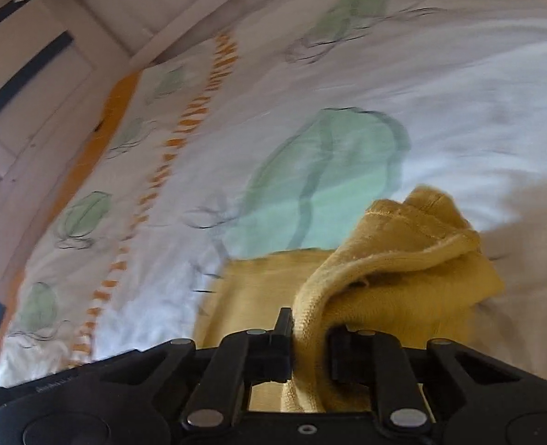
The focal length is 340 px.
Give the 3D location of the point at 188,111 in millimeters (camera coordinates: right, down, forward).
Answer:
(-222, -284, 841)

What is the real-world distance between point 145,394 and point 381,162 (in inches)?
12.26

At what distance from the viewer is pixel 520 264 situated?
0.181 meters

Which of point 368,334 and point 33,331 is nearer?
point 368,334

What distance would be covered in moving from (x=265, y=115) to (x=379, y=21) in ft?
0.906

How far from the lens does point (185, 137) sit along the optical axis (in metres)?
0.754

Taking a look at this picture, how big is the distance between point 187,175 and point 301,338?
0.560 metres

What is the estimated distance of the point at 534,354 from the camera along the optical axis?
0.475ft

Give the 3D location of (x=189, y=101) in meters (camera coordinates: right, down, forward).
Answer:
(-0.236, -0.331, 0.891)

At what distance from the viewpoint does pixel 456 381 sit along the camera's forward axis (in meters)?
0.061

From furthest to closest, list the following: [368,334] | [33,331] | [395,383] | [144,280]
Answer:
[33,331], [144,280], [368,334], [395,383]

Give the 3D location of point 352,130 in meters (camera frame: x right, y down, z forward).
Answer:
(0.092, -0.110, 0.391)

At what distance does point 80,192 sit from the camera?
2.612ft

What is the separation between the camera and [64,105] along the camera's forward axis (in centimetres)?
101.2

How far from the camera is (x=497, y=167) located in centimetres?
23.3

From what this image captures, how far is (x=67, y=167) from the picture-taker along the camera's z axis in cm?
99.3

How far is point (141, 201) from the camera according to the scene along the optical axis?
0.716m

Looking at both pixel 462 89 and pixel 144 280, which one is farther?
pixel 144 280

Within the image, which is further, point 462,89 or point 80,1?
point 80,1

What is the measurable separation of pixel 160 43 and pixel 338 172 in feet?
3.538

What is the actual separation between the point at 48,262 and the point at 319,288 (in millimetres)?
801

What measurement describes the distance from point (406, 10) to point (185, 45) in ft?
2.868

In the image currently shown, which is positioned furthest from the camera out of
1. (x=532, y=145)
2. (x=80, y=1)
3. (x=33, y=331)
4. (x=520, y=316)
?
(x=80, y=1)
